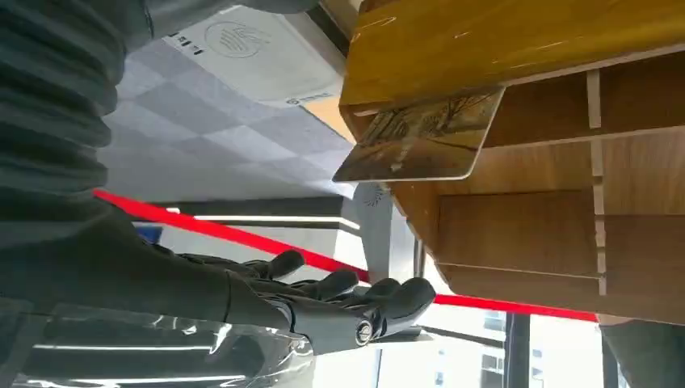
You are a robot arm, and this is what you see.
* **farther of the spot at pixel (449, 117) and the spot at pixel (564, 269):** The spot at pixel (564, 269).
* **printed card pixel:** (421, 145)
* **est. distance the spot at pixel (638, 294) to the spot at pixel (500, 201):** 4 inches.
